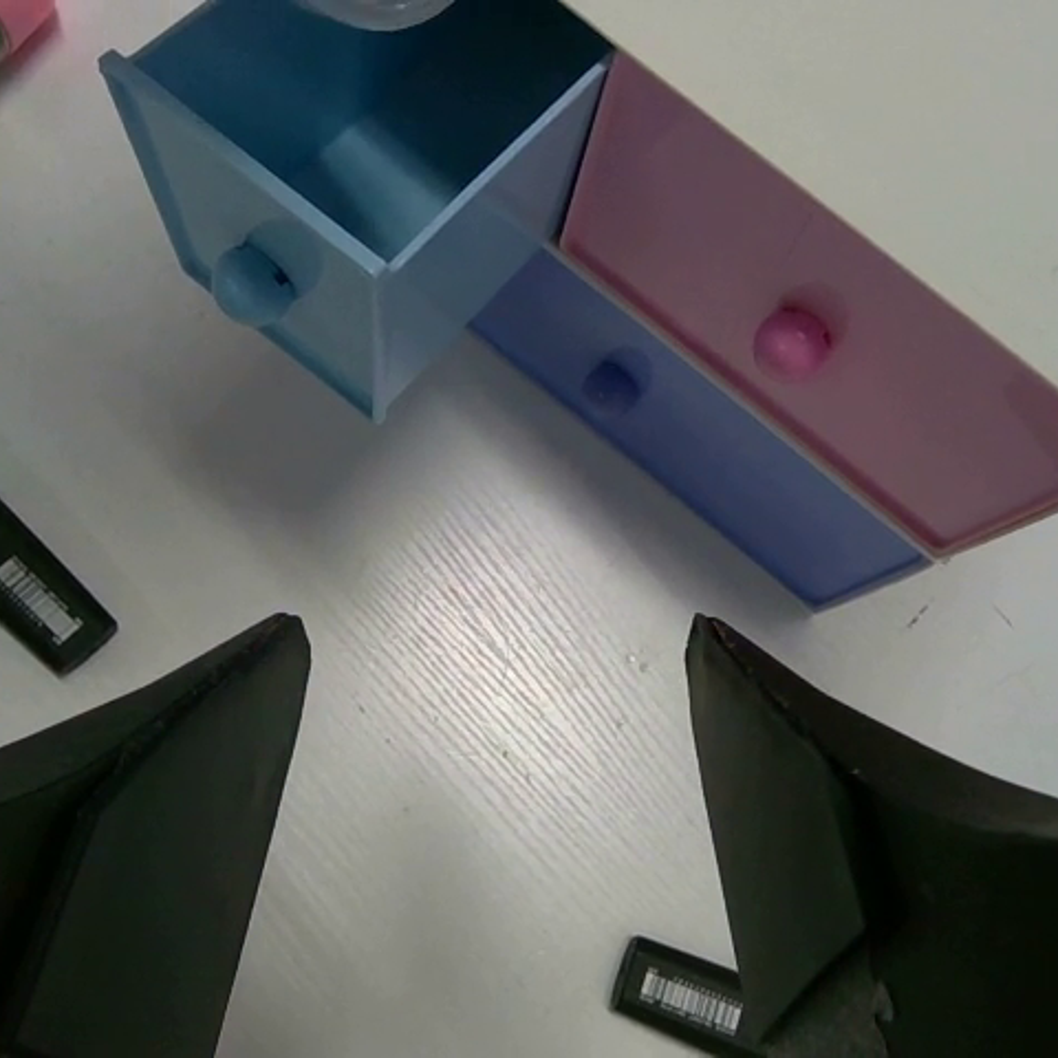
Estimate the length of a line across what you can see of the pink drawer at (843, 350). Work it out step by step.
True size ≈ 14.8 cm
Opposite edges: (589, 149), (1045, 510)
Size in pixels = √((1045 - 589)² + (510 - 149)²) = 582 px
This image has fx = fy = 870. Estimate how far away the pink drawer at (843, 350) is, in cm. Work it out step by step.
Distance = focal length × true size / size in pixels = 870 × 14.8 / 582 = 22.1 cm
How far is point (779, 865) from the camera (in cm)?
9.8
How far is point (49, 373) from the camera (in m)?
0.313
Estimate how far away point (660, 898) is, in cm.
29.2
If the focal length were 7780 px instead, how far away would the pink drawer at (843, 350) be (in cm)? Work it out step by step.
Distance = focal length × true size / size in pixels = 7780 × 14.8 / 582 = 197.8 cm
